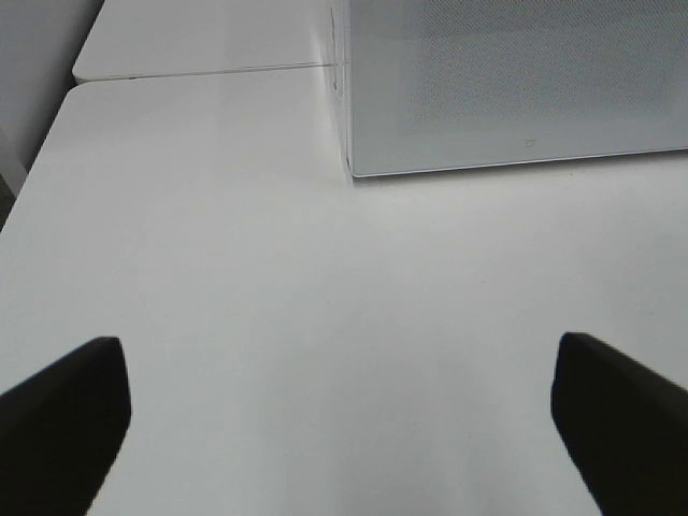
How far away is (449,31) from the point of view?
1.371ft

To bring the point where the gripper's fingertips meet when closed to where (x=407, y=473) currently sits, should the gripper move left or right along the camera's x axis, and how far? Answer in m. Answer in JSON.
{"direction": "right", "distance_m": 0.043}

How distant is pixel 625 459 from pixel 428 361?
312 mm

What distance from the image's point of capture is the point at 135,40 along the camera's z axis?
0.772m

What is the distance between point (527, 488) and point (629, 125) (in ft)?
1.141

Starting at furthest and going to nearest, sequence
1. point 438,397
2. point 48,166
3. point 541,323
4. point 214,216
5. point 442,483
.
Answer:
point 48,166, point 214,216, point 541,323, point 438,397, point 442,483

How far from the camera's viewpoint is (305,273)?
466 millimetres

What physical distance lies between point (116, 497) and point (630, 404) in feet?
1.143

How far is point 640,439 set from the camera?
92mm

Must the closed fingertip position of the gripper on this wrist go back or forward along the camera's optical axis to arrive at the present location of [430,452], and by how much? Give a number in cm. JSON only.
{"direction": "forward", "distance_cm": 23.6}

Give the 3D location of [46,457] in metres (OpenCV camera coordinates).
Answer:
(-0.049, 0.037, 0.090)

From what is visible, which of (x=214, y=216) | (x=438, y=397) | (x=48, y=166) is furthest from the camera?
(x=48, y=166)

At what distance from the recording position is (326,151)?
58.1 centimetres

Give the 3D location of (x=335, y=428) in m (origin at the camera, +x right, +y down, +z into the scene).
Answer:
(-0.004, 0.135, 0.371)

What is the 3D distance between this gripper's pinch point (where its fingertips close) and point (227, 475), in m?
0.275

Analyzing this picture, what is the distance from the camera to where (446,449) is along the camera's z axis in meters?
0.358

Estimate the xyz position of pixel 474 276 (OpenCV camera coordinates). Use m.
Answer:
(0.114, 0.036, 0.455)

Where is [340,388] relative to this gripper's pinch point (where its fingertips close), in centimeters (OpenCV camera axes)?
(-0.1, 8.1, 27.0)

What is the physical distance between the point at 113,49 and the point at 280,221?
1.438ft

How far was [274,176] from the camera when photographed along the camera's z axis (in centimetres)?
55.6

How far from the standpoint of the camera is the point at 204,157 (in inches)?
22.96

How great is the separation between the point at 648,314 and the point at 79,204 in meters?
0.528

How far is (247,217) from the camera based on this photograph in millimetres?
517

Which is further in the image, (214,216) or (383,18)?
(214,216)

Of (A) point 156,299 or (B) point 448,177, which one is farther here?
(B) point 448,177

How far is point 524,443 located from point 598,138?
1.004 feet
